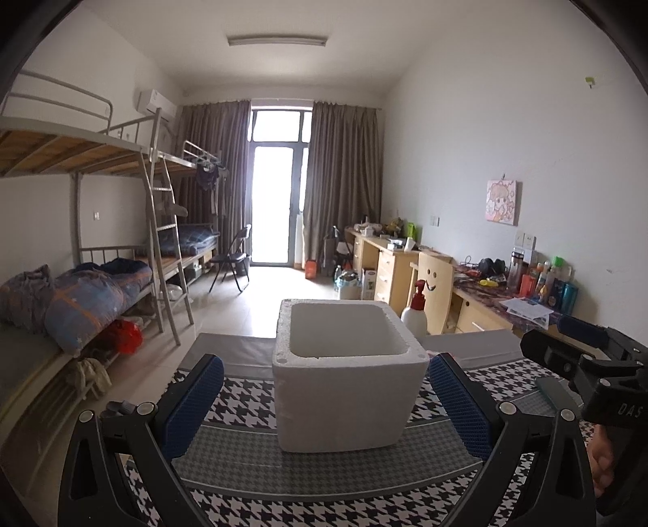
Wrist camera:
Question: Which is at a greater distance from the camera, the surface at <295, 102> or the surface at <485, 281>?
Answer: surface at <295, 102>

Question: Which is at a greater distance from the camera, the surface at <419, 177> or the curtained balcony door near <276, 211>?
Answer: curtained balcony door near <276, 211>

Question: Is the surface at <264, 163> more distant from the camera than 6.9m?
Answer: No

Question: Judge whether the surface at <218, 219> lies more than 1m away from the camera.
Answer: Yes

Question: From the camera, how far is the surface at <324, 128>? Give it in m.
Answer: 3.36

